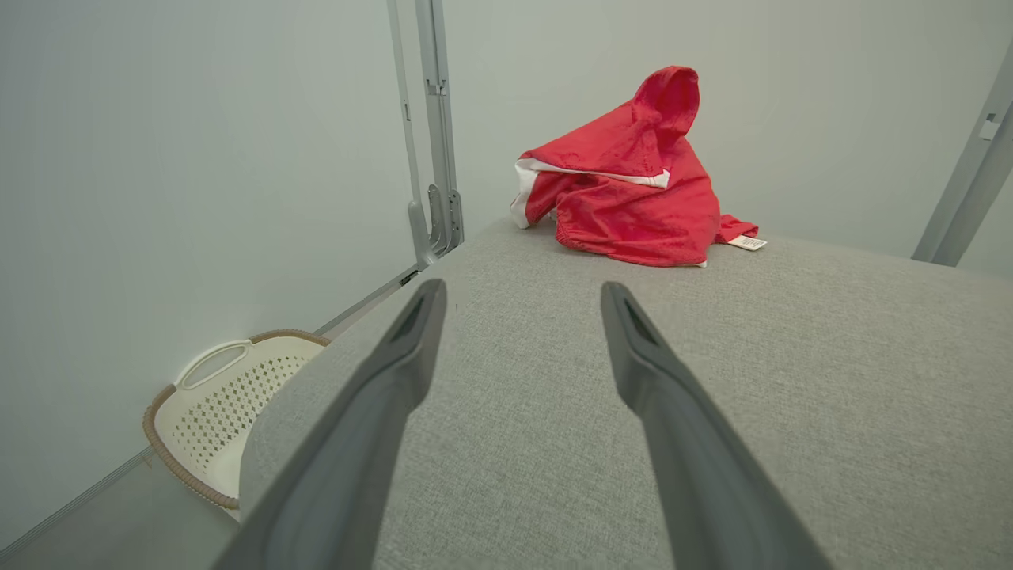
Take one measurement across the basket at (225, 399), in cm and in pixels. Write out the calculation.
Physical span ≈ 24.5 cm
Edge pixels: (183, 482), (258, 335)
Span in pixels = √((258 - 183)² + (482 - 335)²) = 165 px
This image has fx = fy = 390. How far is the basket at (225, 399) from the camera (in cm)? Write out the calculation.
Depth = focal length · physical span / span in pixels = 390 · 24.5 / 165 = 57.9 cm
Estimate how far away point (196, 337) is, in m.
0.581
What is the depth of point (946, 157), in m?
0.572
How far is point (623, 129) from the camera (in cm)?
41.4
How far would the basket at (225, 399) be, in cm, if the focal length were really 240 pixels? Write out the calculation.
Depth = focal length · physical span / span in pixels = 240 · 24.5 / 165 = 35.6 cm
